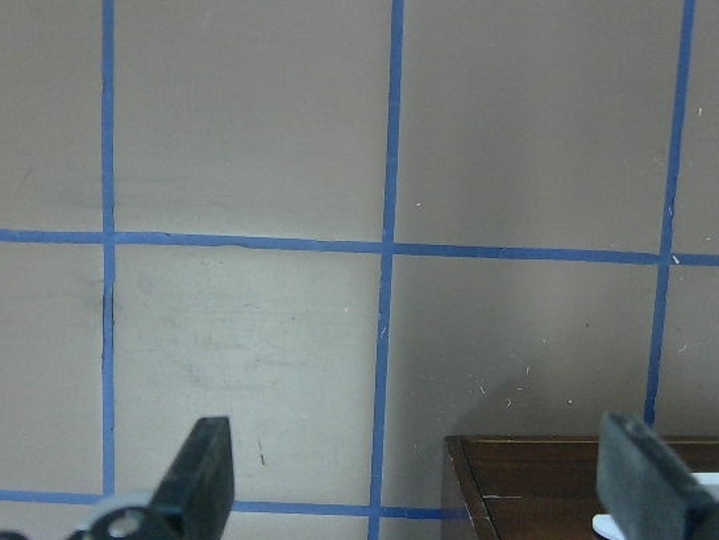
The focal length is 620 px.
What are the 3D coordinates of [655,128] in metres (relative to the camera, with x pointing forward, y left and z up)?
(0.512, -0.248, 0.119)

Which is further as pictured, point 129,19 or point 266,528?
point 266,528

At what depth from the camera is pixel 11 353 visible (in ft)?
1.758

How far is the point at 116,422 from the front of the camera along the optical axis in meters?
0.540

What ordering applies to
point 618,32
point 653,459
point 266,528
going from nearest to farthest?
point 653,459 < point 618,32 < point 266,528

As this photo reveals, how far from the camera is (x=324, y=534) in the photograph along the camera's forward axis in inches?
21.55

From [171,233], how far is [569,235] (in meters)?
0.338

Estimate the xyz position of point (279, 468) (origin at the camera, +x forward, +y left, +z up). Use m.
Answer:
(0.542, 0.070, -0.174)

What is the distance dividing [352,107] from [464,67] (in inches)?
3.87

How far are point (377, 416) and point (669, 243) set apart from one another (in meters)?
0.292

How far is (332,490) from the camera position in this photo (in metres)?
0.544

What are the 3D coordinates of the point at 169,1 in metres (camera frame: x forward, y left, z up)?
(0.506, 0.156, 0.219)

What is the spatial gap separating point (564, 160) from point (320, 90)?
21.2 centimetres

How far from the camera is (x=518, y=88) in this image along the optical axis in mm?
510

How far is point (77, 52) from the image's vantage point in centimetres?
51.1

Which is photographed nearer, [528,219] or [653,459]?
[653,459]

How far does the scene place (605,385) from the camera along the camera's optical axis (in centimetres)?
53.2

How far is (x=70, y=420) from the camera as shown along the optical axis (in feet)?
1.775

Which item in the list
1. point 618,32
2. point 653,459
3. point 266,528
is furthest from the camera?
point 266,528

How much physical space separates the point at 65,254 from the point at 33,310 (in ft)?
0.183

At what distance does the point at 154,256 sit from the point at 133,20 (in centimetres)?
19.4

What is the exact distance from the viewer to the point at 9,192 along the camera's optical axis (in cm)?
52.3
